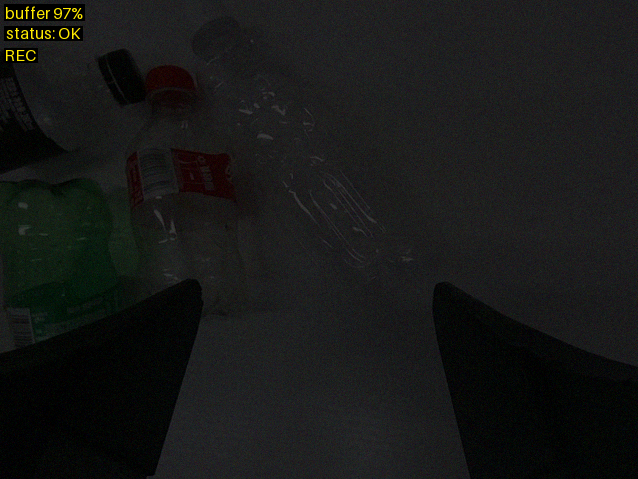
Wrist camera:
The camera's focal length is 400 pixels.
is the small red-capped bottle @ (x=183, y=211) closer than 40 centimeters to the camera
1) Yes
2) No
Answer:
1
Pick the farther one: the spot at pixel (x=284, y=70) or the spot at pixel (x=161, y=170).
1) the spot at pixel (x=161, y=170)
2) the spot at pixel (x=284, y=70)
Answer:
2
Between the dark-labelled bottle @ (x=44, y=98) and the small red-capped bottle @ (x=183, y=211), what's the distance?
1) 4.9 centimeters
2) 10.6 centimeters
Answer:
2
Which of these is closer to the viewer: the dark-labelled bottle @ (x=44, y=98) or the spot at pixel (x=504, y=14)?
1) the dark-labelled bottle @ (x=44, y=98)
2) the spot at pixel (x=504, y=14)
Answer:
1
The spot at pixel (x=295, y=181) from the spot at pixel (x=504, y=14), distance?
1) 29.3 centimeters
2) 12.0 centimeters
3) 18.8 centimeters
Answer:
3
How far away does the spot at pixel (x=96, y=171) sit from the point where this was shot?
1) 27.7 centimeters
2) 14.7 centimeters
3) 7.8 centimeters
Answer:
1
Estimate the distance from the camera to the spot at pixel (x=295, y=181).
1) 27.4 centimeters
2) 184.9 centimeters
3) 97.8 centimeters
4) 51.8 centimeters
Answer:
1
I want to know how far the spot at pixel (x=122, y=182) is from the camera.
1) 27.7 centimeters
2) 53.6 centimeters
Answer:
1
